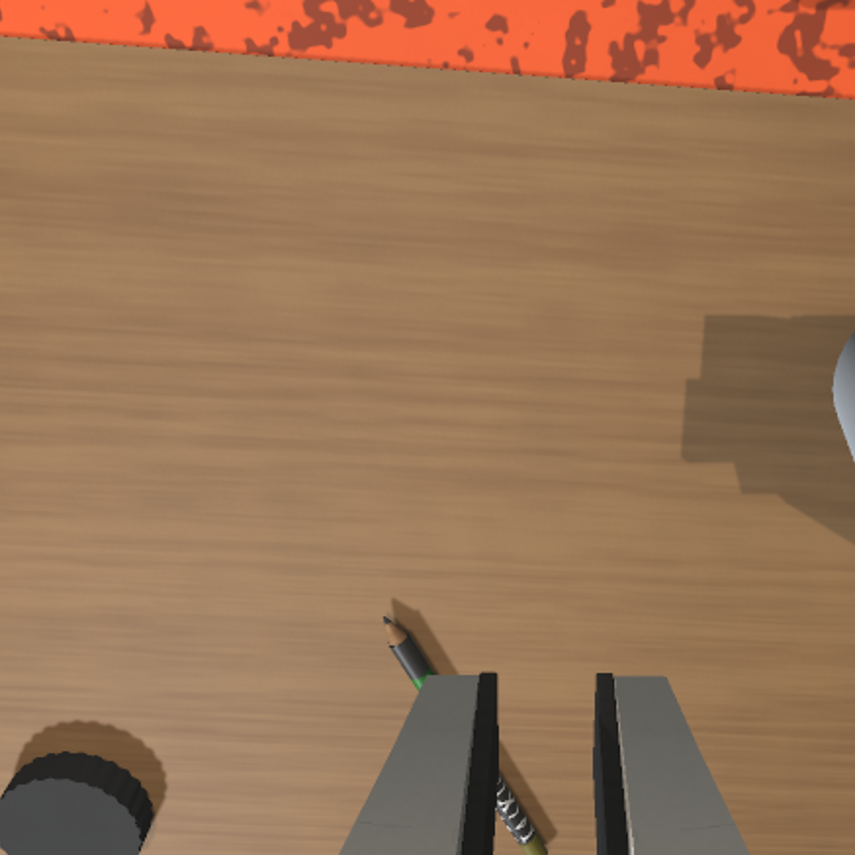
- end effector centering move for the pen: Left: 2 cm, then down: 22 cm.
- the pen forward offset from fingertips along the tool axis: 21 cm.
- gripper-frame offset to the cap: Left: 19 cm, then down: 22 cm, then forward: 20 cm.
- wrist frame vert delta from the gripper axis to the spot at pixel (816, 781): Down: 22 cm.
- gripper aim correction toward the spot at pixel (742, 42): Right: 6 cm, then up: 6 cm.
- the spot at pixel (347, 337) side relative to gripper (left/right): Left.
